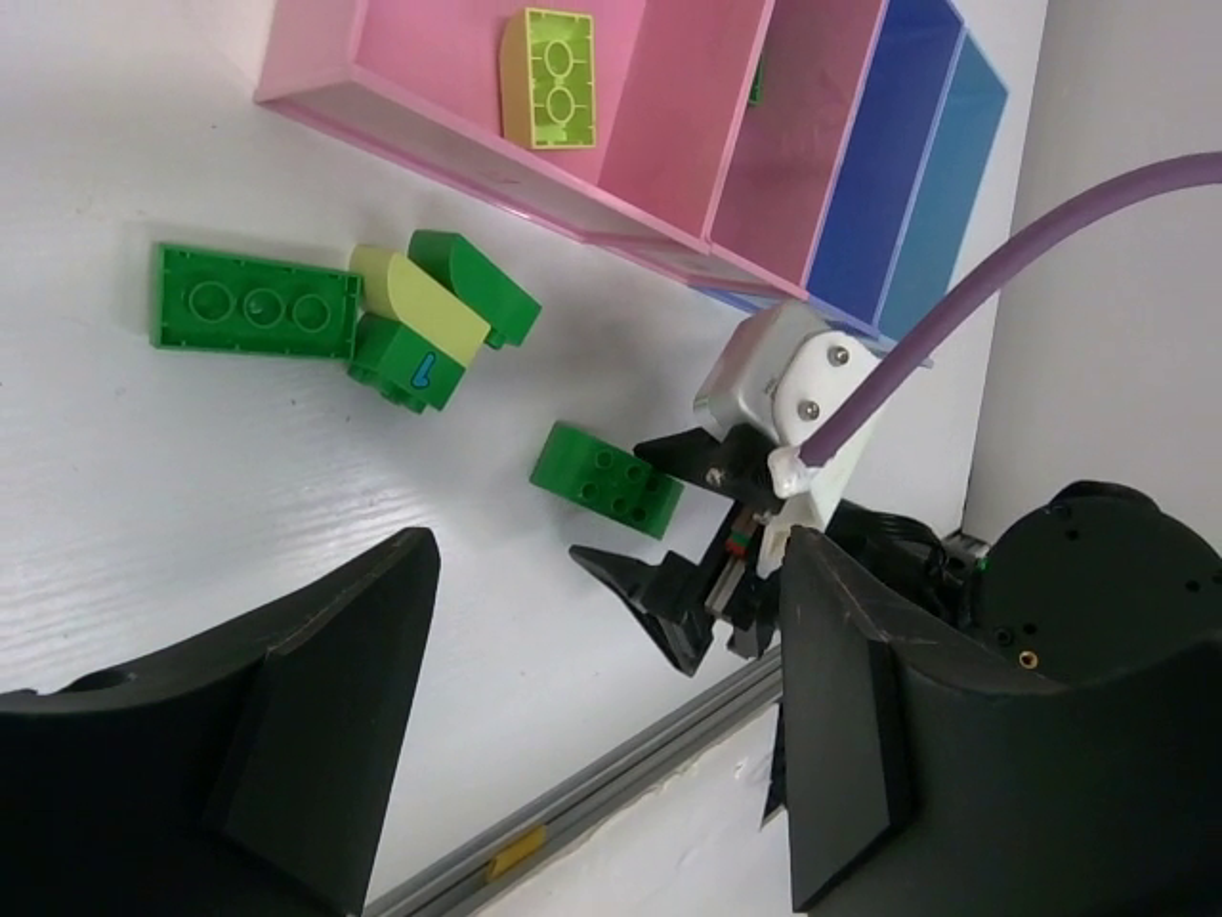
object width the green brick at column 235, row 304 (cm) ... 3
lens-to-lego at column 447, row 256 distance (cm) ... 27
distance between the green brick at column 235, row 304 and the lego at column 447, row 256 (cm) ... 7
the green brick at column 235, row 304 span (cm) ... 6
